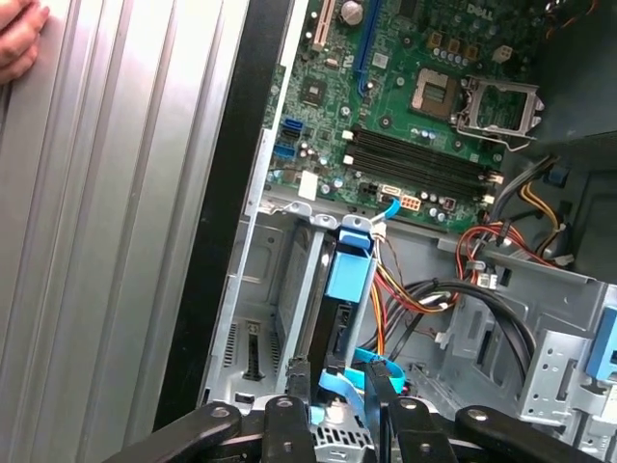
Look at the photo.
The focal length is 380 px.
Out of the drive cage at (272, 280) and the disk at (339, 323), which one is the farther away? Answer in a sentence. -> The drive cage is deeper.
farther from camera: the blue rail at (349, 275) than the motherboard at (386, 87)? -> no
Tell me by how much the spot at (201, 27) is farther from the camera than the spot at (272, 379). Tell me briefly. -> About 8.0 centimetres further away.
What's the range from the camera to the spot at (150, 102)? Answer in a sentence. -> It's about 34.1 centimetres away.
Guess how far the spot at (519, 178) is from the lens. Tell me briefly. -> Somewhere near 37.0 centimetres.
